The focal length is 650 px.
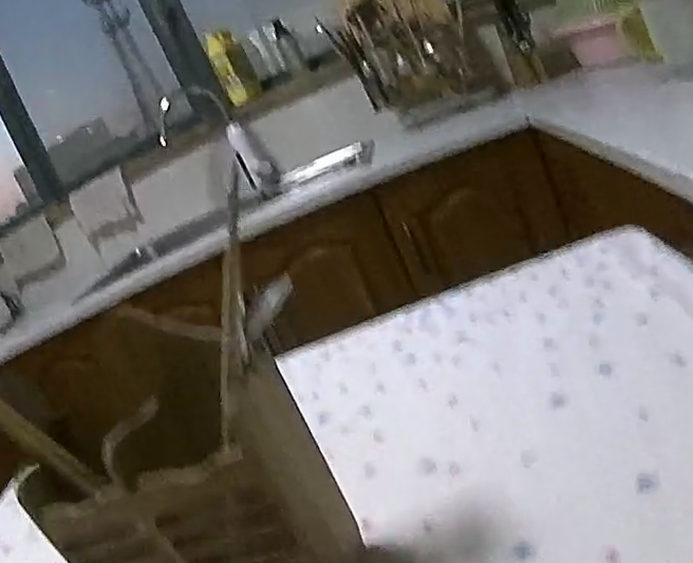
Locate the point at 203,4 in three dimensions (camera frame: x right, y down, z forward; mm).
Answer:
(-447, -897, 1918)

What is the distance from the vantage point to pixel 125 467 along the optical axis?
29.2 centimetres

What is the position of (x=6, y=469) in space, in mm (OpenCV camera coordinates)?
(-844, 435, 1404)

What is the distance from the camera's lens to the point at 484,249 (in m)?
1.362

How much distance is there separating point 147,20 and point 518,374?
6.264ft

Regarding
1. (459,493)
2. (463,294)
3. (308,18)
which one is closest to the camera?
(459,493)

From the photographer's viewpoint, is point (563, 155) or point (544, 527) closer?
point (544, 527)

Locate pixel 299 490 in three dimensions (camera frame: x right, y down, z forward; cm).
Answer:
(-2.3, 9.9, 29.8)

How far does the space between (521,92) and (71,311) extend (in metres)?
1.232

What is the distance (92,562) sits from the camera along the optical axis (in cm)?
31.0

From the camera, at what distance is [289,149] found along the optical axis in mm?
1833

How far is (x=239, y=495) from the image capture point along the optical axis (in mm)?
281

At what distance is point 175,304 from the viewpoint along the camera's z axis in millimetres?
1445

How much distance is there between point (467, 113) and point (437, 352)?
1.163m

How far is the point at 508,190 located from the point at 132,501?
3.802 ft

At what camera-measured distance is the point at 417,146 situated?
1411 millimetres

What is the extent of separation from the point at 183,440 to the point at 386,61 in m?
1.418

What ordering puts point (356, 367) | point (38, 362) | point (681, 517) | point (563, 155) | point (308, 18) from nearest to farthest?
point (681, 517), point (356, 367), point (563, 155), point (38, 362), point (308, 18)

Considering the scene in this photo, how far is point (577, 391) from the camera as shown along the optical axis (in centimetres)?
40.5

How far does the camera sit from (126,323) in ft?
1.092

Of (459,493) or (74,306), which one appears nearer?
(459,493)

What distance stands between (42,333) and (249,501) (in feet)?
4.544
